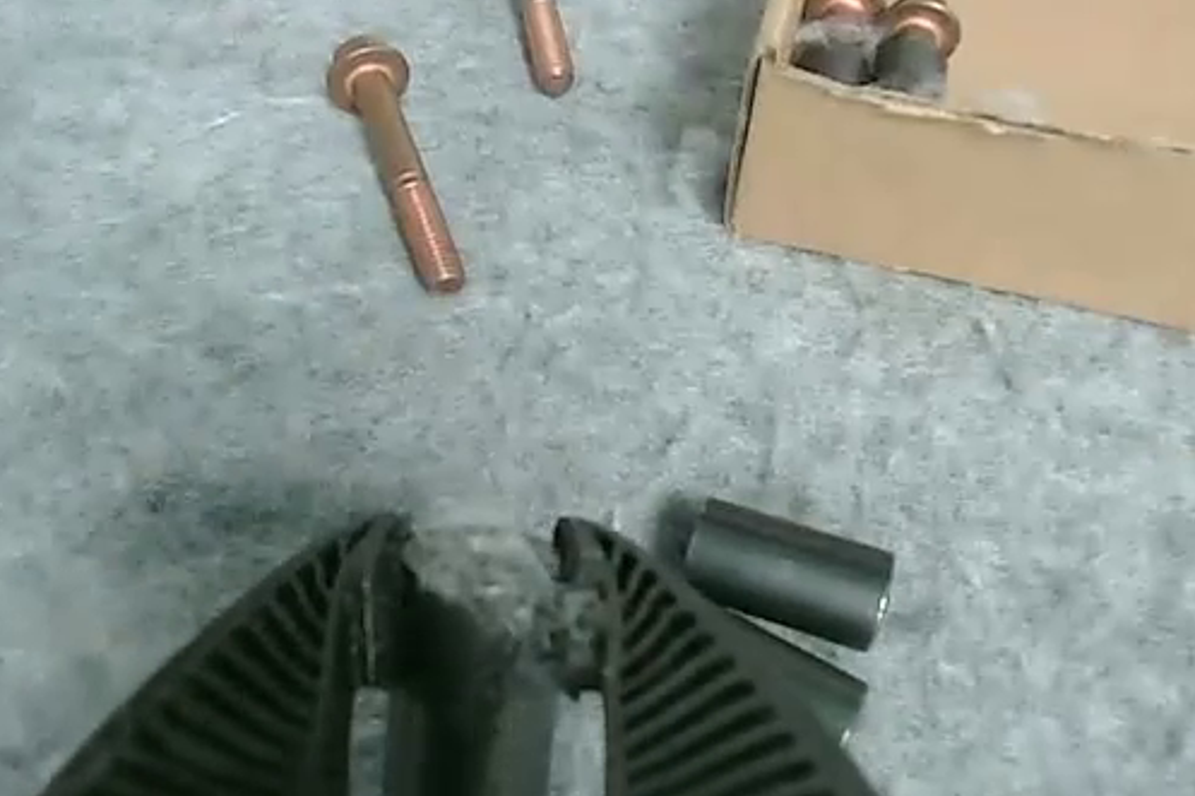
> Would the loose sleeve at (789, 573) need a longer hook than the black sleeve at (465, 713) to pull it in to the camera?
yes
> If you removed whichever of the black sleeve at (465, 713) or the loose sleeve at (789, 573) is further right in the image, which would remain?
the black sleeve
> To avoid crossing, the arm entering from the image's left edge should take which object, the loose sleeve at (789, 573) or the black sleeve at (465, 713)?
the black sleeve
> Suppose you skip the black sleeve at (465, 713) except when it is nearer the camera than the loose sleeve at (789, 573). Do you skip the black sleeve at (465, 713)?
no
